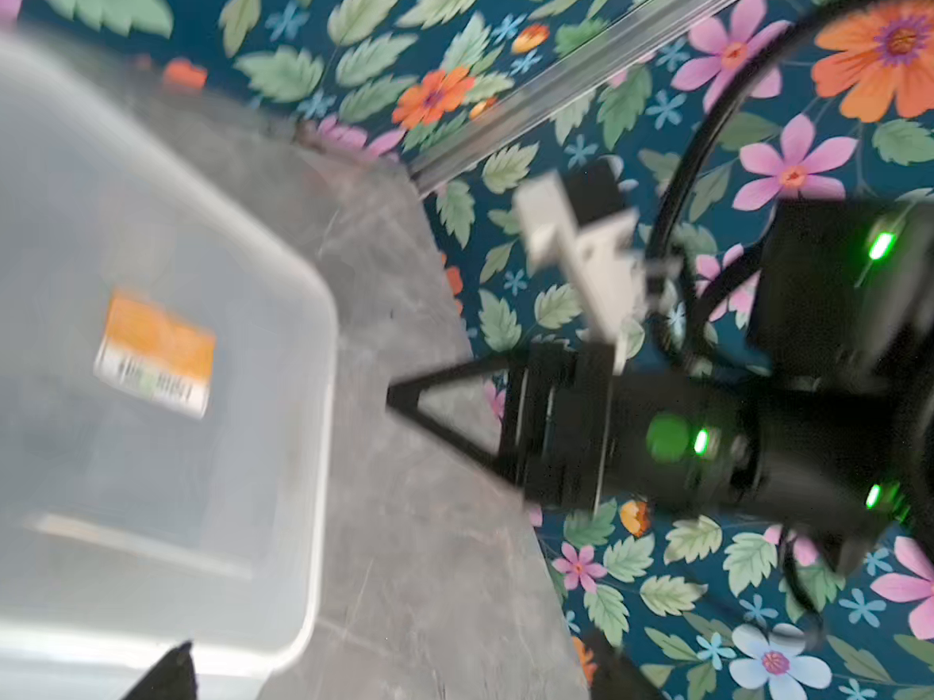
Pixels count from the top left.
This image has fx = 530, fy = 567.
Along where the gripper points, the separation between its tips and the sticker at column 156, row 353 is 18.7cm.
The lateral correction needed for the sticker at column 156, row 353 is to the left.
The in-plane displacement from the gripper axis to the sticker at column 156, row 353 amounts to 12.8cm left and 2.8cm down.
